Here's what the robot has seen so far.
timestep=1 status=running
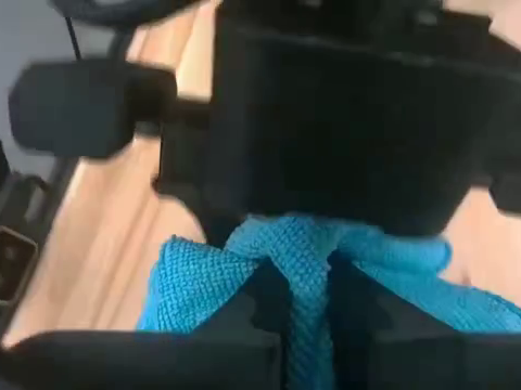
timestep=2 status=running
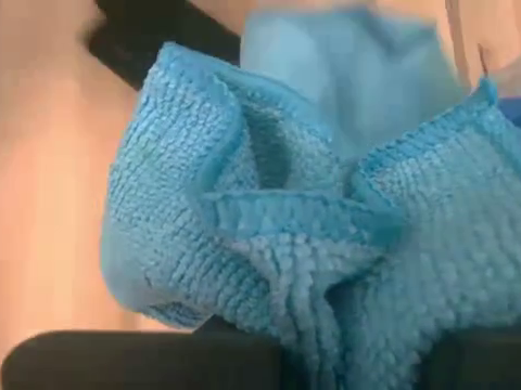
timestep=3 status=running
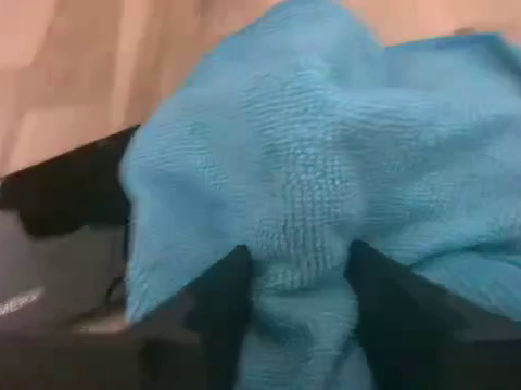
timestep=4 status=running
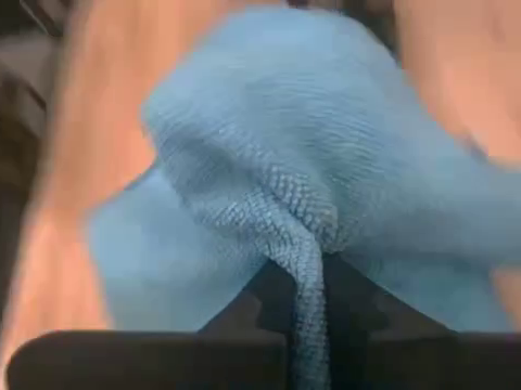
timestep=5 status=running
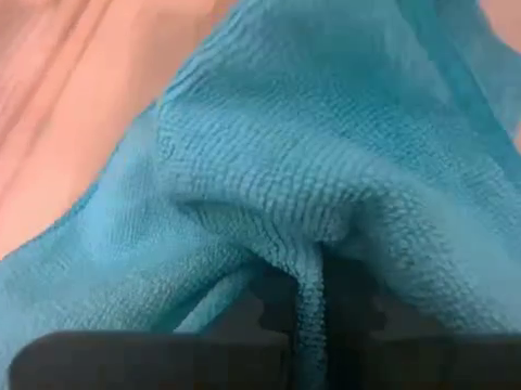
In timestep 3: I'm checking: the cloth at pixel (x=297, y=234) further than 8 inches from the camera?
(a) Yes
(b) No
b
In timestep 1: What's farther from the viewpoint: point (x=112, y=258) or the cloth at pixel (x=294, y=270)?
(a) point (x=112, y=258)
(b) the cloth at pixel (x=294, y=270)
a
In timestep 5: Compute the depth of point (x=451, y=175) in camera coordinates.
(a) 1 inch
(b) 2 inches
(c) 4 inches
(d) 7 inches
c
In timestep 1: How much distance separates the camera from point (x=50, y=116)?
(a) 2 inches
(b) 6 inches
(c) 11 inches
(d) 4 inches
d
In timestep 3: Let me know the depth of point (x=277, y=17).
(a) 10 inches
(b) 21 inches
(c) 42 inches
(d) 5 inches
d
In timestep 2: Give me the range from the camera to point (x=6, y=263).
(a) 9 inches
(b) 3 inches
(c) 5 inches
a
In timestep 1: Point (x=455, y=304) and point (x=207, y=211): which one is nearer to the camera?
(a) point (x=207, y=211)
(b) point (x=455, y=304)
b
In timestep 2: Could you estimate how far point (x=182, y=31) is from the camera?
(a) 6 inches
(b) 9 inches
b
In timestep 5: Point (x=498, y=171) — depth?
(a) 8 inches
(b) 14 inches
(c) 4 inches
c
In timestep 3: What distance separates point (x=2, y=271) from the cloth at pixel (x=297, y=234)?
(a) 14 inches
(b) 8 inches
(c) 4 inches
c
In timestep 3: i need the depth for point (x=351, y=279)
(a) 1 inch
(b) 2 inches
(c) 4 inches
c
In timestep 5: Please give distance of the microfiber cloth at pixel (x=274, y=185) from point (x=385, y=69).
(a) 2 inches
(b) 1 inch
a
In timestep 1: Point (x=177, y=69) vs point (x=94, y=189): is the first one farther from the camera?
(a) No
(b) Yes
b
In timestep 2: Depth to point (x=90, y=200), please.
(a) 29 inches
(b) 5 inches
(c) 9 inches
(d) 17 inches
c
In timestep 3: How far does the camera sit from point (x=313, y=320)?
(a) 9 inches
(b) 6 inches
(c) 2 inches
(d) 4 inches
d
